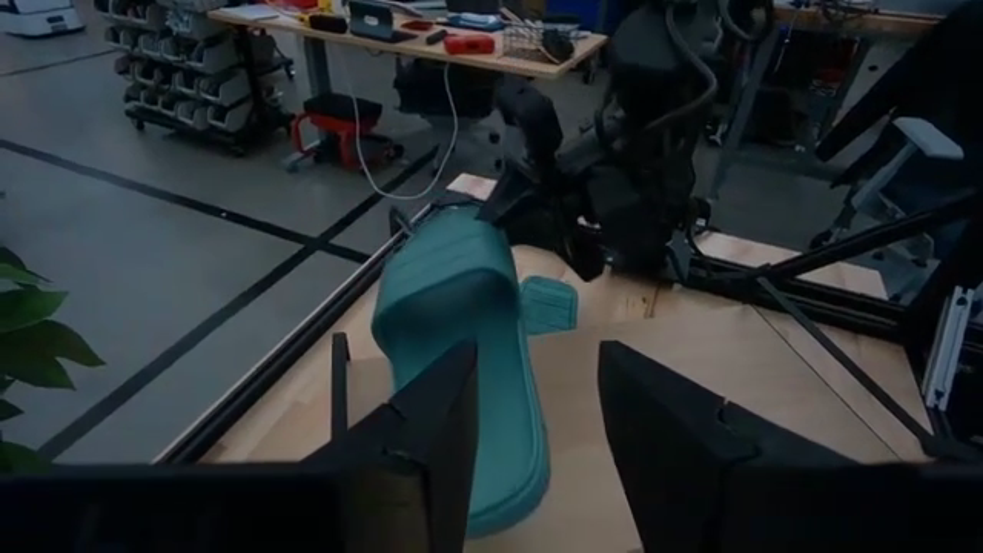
How far off is the teal slide at [449, 289] from the hand's fingertips?
a) 4.6 inches
b) 2.4 inches
c) 17.1 inches
d) 8.9 inches
d
